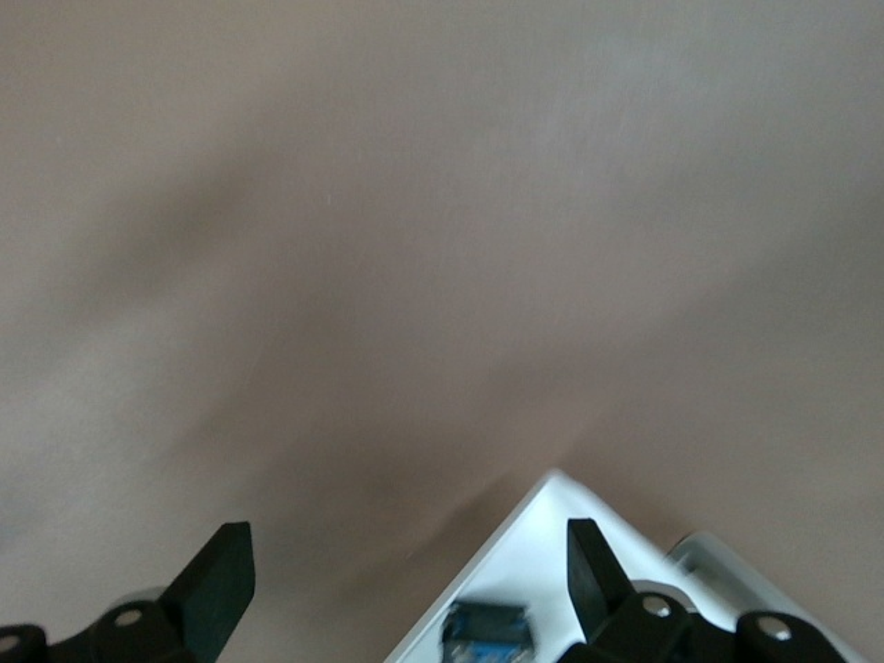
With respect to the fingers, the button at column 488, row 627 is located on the right.
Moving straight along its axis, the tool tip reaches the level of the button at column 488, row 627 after 45 millimeters.
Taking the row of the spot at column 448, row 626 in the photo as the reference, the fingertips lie above it.
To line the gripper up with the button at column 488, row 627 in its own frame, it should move 29 millimeters to the right and 65 millimeters down.
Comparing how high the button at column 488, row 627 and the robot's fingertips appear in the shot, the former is lower.
